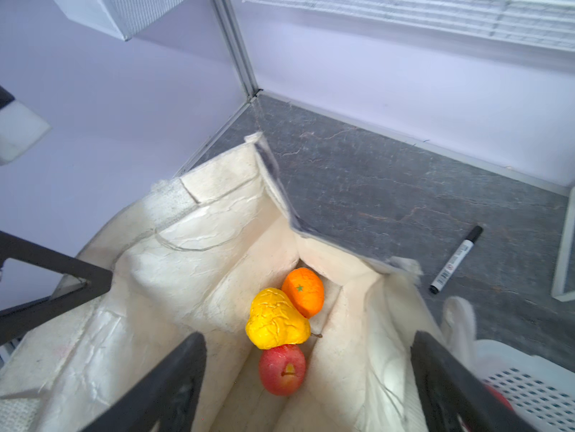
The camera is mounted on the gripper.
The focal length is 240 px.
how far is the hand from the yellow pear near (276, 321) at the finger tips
The fingertips are 0.223 metres from the yellow pear near (276, 321).

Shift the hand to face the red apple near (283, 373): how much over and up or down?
The move is 0.029 metres to the left and 0.225 metres down.

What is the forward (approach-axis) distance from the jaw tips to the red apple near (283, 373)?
Roughly 0.124 metres.

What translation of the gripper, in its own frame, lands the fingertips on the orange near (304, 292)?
The TCP reaches the orange near (304, 292) after a tool-frame translation of 0.001 metres to the left, 0.170 metres down and 0.199 metres forward.

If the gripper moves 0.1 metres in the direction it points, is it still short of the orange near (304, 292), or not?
Yes.

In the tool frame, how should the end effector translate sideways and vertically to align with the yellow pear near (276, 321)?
In the end effector's frame, pointing the fingers straight at the yellow pear near (276, 321) calls for a shift of 0.036 metres to the left and 0.164 metres down.

